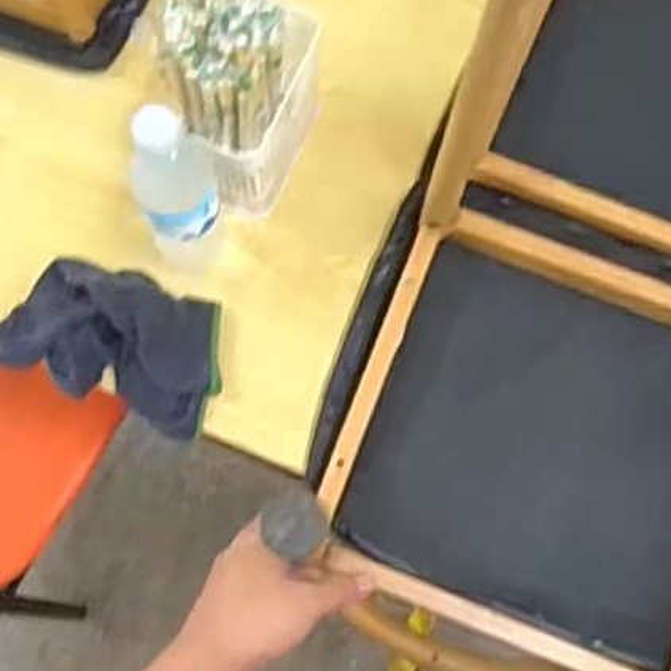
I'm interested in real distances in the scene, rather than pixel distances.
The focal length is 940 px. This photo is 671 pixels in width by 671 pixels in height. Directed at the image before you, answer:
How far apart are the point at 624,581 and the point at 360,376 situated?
27.0 cm

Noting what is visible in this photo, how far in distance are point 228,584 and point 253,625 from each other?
33mm

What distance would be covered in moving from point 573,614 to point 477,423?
0.560ft

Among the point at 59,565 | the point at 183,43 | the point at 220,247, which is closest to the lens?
the point at 183,43

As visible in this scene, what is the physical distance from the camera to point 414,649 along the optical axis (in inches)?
37.99

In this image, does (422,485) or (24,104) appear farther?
(24,104)

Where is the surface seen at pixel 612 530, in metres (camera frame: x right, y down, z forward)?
(0.226, 0.159, 0.766)

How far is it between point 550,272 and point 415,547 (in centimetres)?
25.8

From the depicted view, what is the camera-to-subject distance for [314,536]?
1.288 feet

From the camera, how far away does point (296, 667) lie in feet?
4.554

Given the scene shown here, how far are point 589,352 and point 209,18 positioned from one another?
0.403 meters

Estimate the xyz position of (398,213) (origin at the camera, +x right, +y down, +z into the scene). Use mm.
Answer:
(56, -109, 842)

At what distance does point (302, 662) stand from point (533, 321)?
0.808 metres

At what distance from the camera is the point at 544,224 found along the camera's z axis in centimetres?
81.7

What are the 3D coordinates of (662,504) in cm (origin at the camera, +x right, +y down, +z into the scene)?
(26.6, 13.8, 76.5)

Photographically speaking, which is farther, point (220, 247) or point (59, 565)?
point (59, 565)

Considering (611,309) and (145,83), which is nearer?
(611,309)

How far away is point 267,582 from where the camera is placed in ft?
1.902

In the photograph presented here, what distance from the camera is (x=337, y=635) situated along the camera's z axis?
1398mm

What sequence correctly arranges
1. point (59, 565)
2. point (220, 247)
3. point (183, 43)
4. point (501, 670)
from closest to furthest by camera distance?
point (183, 43), point (220, 247), point (501, 670), point (59, 565)

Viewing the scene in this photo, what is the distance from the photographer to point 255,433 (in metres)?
0.813

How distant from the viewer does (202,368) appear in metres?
0.808

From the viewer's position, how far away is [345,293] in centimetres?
83.9
